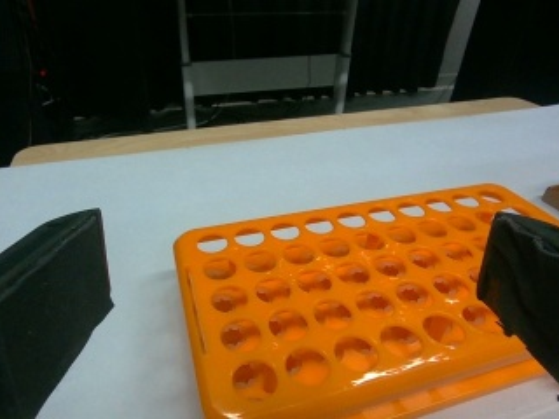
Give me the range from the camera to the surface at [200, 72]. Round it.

Around 1.7 m.

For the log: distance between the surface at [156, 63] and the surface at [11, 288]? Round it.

Around 2.3 m.

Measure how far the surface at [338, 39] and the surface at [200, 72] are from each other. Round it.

Around 0.9 m.

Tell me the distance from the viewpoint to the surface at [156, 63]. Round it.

Around 2.1 m.

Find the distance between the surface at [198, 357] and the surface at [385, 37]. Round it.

Around 2.5 m.

